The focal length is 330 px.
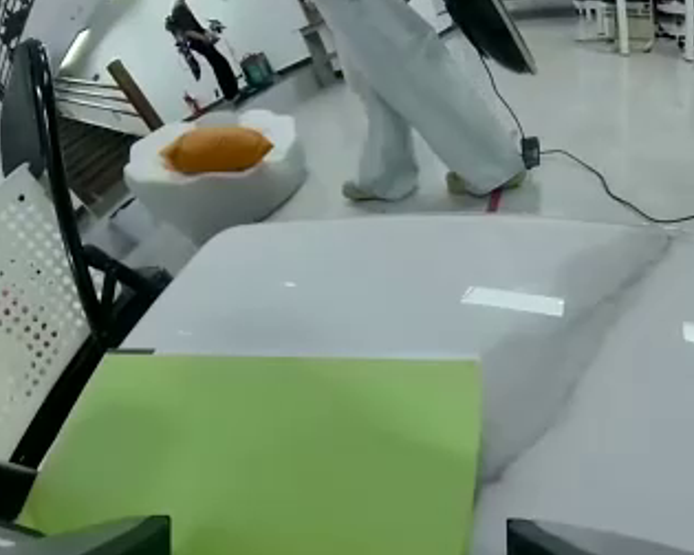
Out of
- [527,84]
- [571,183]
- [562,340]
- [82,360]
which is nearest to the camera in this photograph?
[562,340]

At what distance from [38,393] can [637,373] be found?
0.543 meters

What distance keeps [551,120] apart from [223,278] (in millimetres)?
1559

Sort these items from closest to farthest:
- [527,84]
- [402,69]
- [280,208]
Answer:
1. [402,69]
2. [280,208]
3. [527,84]

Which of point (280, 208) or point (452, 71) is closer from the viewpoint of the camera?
point (452, 71)

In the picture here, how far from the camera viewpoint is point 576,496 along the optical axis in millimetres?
83

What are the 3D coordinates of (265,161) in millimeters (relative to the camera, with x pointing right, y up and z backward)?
(-329, 485, -1369)

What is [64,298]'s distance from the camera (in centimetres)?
34.5

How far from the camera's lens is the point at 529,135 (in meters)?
1.239

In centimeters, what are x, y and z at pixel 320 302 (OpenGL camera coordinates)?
(-1.6, -1.5, -20.3)

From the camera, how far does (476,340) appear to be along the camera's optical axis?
14.4 centimetres

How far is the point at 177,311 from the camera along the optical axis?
0.868ft

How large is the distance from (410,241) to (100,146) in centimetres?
529.6

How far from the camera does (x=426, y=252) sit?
0.664 ft

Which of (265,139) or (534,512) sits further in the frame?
(265,139)

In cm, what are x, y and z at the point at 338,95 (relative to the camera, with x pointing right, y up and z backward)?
(-7.1, 169.8, -304.9)

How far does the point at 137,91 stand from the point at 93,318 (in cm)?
461.8

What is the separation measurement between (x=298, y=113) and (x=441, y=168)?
7.538ft

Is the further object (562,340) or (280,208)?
(280,208)

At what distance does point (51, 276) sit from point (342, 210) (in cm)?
102.5

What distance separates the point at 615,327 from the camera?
0.406 feet

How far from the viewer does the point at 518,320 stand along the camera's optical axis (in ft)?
0.474

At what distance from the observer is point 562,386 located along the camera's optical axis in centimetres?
11.4
